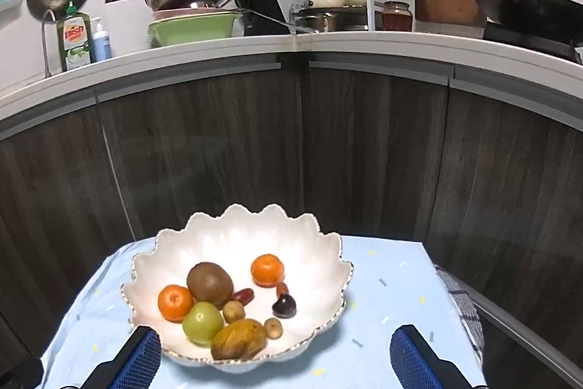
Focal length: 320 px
Query: how wide the kiwi located at (208, 281) is (centimeters)? Digits only.
Result: 5.1
Query: Range to the kiwi located at (208, 281) (centimeters)? Digits only.
Result: 38.2
Query: Figure out whether the green fruit located at (203, 323) or the white scalloped bowl is nearer the camera.
Result: green fruit
